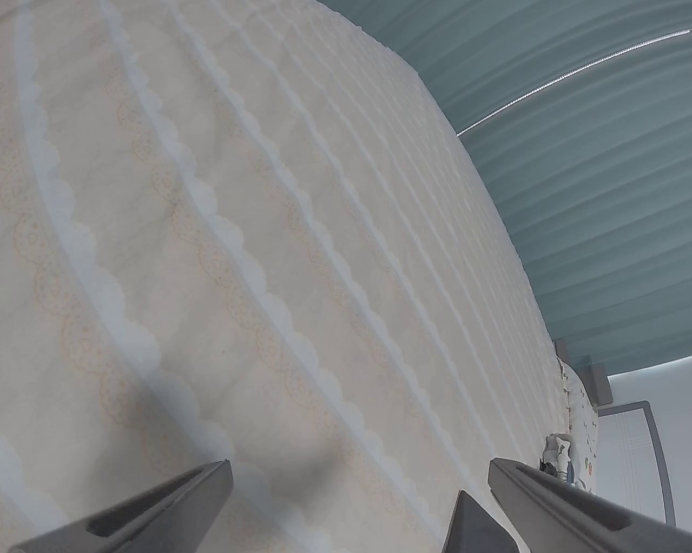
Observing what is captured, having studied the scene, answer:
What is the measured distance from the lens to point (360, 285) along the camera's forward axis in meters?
0.233

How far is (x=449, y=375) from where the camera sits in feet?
0.941

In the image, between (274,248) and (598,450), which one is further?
(598,450)

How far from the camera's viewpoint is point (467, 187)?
758 millimetres

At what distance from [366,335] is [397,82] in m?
0.749

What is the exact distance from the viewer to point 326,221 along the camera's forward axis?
9.24 inches

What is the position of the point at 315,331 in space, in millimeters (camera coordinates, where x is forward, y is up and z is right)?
(182, -36, -21)

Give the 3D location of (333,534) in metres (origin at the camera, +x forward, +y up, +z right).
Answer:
(0.123, -0.152, -0.010)

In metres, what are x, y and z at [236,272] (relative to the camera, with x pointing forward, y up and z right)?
(0.159, 0.004, -0.063)

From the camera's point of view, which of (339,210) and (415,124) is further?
(415,124)

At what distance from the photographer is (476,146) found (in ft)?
4.369

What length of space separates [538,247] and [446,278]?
52.59 inches

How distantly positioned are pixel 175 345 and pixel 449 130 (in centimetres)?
114.9

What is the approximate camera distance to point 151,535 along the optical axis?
0.128 feet

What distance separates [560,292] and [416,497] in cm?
165.3

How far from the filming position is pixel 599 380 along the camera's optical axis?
123.9cm

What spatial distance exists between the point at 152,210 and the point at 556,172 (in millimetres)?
1615

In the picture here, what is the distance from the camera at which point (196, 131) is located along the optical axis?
175 millimetres

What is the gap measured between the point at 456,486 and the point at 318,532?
18.1 cm

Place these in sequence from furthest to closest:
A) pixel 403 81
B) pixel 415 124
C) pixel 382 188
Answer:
pixel 403 81
pixel 415 124
pixel 382 188

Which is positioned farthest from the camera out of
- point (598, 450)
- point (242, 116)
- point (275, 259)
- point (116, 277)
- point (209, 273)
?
point (598, 450)

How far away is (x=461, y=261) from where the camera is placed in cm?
45.3
